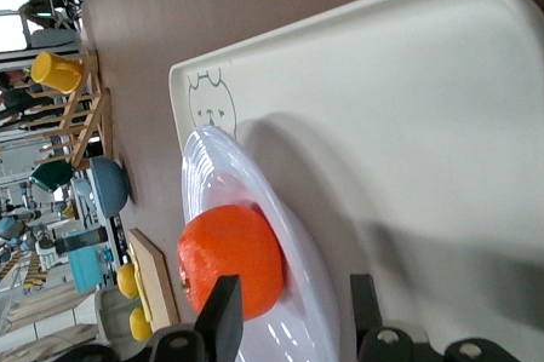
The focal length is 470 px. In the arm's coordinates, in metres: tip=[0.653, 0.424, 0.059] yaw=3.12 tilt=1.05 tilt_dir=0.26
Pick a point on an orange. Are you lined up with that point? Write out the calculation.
Orange: pixel (230, 258)
Going straight down, the gripper lands at: (413, 248)
Offset right in the image ≈ -0.089 m
Offset up in the image ≈ -0.042 m
Image right, in the arm's axes = (cos(yaw), sin(yaw)) = (cos(3.12), sin(3.12)) = (-1.000, 0.022)
Image up, in the arm's axes = (-sin(yaw), cos(yaw)) = (-0.022, -1.000)
Move = offset right * image right + offset up * image up = -0.089 * (-1.000, 0.022) + (-0.042) * (-0.022, -1.000) = (0.090, 0.040) m
New position = tip + move = (0.653, 0.424) + (0.090, 0.040) = (0.743, 0.464) m
Distance to move = sqrt(0.090^2 + 0.040^2) = 0.098 m
Lined up (within 0.02 m)? 0.098 >= 0.02, so no
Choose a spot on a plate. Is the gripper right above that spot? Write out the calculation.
Plate: pixel (213, 179)
Going straight down, the gripper lands at: (413, 248)
Offset right in the image ≈ -0.146 m
Offset up in the image ≈ -0.022 m, ignoring height (the point only appears above the landing spot because of the viewpoint)
Image right, in the arm's axes = (cos(yaw), sin(yaw)) = (cos(3.12), sin(3.12)) = (-1.000, 0.022)
Image up, in the arm's axes = (-sin(yaw), cos(yaw)) = (-0.022, -1.000)
Move = offset right * image right + offset up * image up = -0.146 * (-1.000, 0.022) + (-0.022) * (-0.022, -1.000) = (0.146, 0.019) m
New position = tip + move = (0.653, 0.424) + (0.146, 0.019) = (0.799, 0.443) m
Distance to move = sqrt(0.146^2 + 0.019^2) = 0.147 m
Lined up (within 0.02 m)? 0.147 >= 0.02, so no
